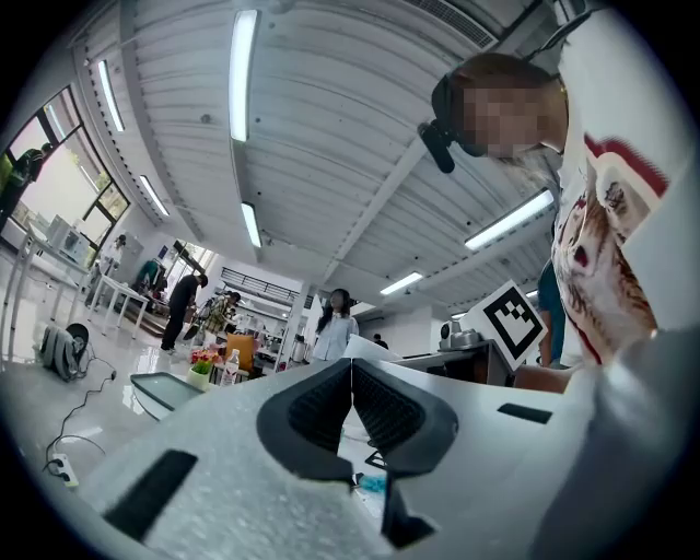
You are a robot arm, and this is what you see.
depth of the spot at (370, 193):
6.7 ft
depth of the spot at (326, 241):
10.5 ft
depth of the spot at (377, 196):
6.5 ft
depth of the spot at (271, 261):
14.6 ft
depth of the spot at (226, 161):
5.7 ft
depth of the spot at (289, 272):
15.4 ft
viewer distance to the spot at (259, 167):
6.1 ft
distance between the spot at (289, 272) and the spot at (259, 167):
10.4 ft
